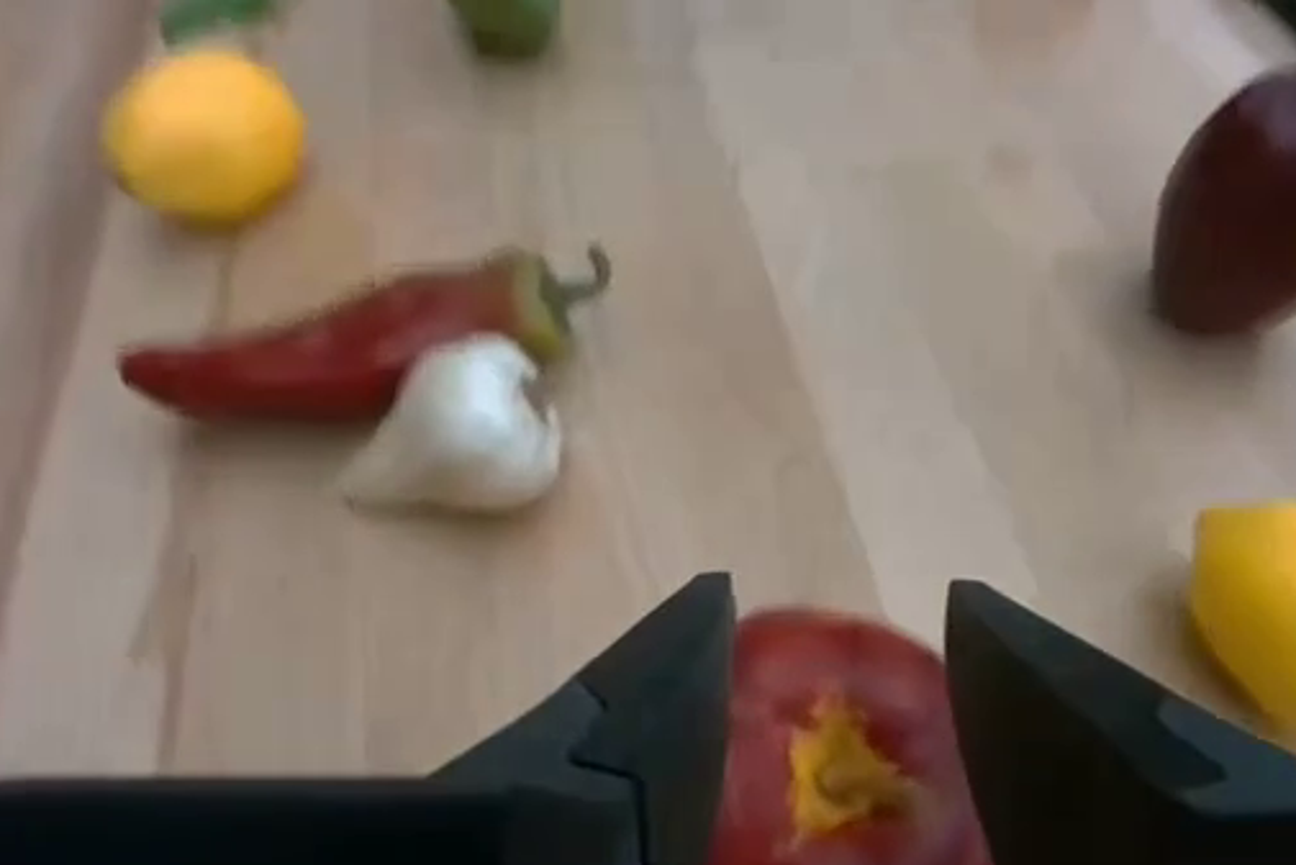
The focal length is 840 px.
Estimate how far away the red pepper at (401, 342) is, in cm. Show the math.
Real size ≈ 13.2 cm
Endpoints: (167, 406), (607, 286)
Size in pixels = sqrt((607 - 167)^2 + (406 - 286)^2) = 456 px
Depth = focal length * real size / size in pixels = 840 * 13.2 / 456 = 24.3 cm
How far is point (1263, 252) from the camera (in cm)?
25.9
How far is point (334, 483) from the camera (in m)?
0.251
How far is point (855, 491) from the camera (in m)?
0.258
